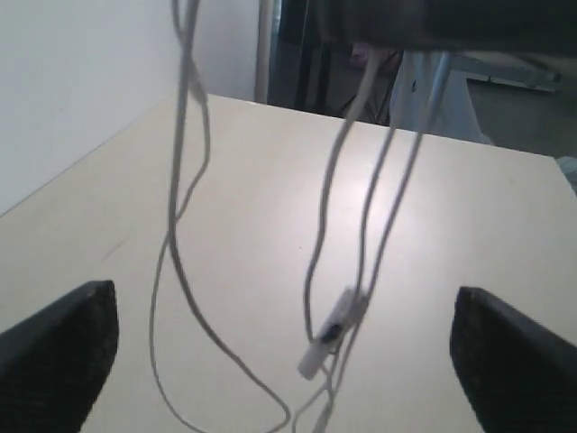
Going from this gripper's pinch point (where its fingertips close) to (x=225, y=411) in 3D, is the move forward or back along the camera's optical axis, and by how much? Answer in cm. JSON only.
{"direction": "forward", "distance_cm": 21.6}

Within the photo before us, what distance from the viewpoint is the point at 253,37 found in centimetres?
127.7

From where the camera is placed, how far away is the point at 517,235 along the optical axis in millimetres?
577

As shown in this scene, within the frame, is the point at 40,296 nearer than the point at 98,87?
Yes

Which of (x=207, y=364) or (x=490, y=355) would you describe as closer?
(x=490, y=355)

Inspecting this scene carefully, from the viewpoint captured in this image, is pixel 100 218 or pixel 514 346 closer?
pixel 514 346

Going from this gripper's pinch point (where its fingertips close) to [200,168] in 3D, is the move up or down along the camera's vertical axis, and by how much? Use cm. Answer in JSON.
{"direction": "up", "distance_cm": 7.2}

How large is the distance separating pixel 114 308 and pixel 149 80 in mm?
706

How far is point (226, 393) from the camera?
1.140 feet

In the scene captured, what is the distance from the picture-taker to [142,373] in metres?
0.356

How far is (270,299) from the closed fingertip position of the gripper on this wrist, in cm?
32.4

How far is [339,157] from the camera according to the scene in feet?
2.359

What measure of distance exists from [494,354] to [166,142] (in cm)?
65.0

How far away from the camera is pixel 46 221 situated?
1.646 feet

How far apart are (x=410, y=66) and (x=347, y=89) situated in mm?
1028

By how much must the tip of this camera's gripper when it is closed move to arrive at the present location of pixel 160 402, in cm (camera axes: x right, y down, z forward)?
(-9.6, 12.3, 21.7)

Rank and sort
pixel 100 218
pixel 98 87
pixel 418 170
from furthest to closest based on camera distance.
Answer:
pixel 418 170, pixel 98 87, pixel 100 218

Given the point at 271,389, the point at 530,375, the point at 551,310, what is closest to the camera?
the point at 530,375

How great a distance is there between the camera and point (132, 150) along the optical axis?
66.1cm

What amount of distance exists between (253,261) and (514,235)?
1.124ft

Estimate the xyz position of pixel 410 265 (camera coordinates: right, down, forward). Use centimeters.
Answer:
(14.0, 7.8, 50.3)

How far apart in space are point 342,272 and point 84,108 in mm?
410

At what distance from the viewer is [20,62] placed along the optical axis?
19.05 inches

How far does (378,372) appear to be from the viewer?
0.379 meters

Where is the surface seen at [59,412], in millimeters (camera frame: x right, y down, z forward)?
(-47, 45, 92)

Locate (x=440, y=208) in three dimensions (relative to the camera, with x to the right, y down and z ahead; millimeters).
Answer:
(211, 17, 614)

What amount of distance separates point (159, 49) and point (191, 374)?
58.6cm
